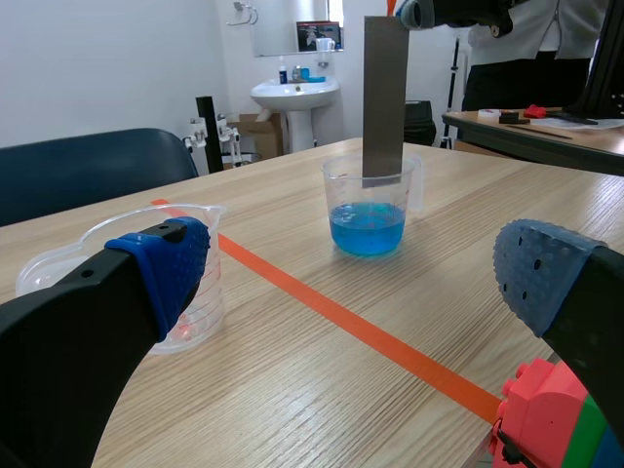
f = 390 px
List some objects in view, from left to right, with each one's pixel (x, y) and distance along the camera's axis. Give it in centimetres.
- dark blue chair: [38, 179], 66.9 cm
- clear plastic measuring cup: [204, 316], 28.0 cm
- cardboard box: [267, 136], 269.7 cm
- wall mirror: [281, 27], 263.4 cm
- white sink: [298, 100], 241.7 cm
- clear plastic measuring cup: [367, 215], 36.4 cm
- black bag: [420, 129], 246.0 cm
- black tripod: [446, 140], 251.6 cm
- cardboard box: [459, 145], 113.9 cm
- orange tape strip: [483, 404], 22.5 cm
- red toy block: [533, 111], 99.7 cm
- red toy block: [540, 412], 17.7 cm

